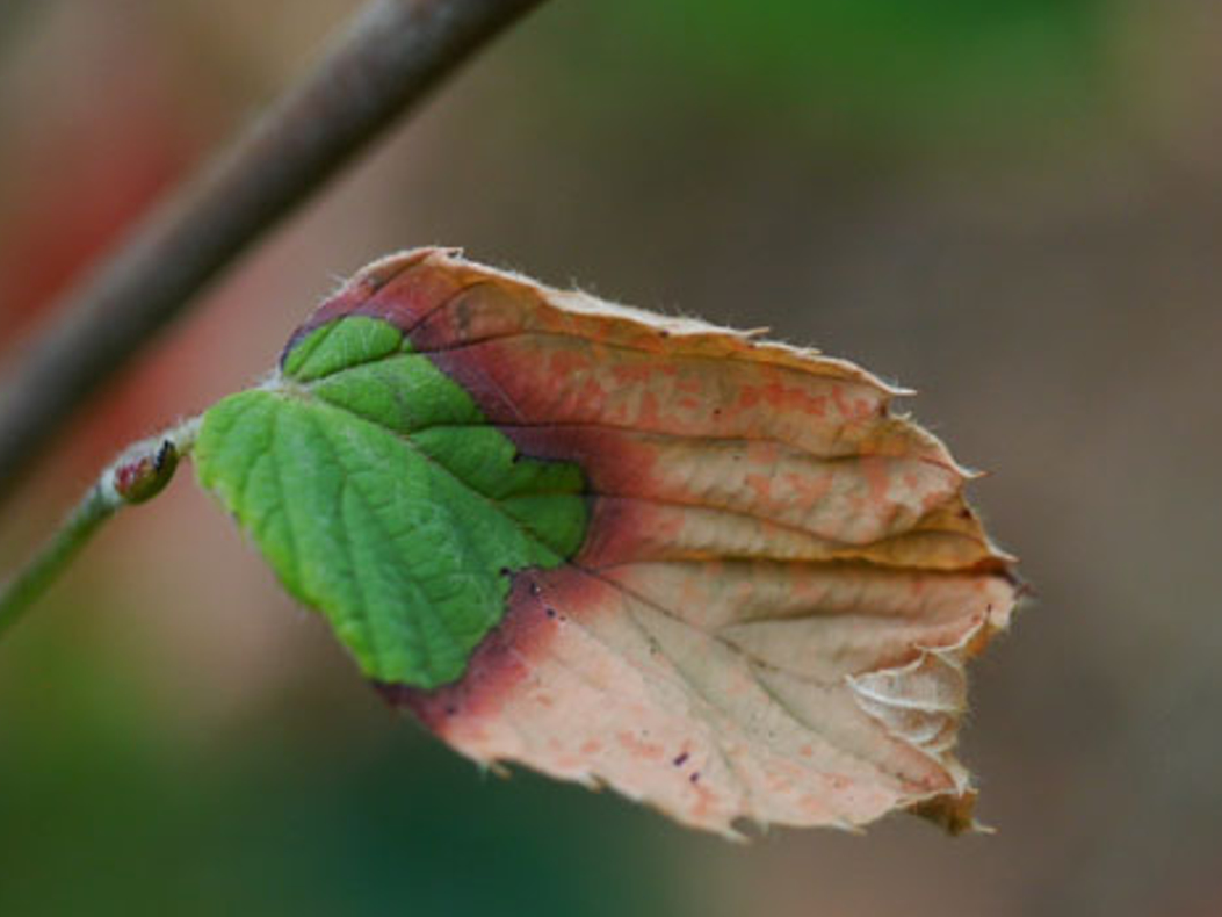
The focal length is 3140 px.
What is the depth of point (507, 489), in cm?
21.9
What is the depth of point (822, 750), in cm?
21.1
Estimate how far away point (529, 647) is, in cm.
21.1
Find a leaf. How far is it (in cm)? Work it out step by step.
Location: (622, 543)
Edge pixels: (235, 396), (963, 684)
Apparent span = √((963 − 235)² + (684 − 396)²) = 783 px
True span ≈ 5.4 cm
Distance from the camera = focal length × true span / apparent span = 3140 × 5.4 / 783 = 21.7 cm
